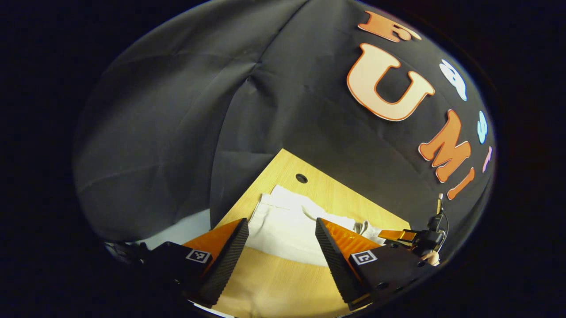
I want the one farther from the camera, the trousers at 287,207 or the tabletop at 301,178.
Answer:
tabletop
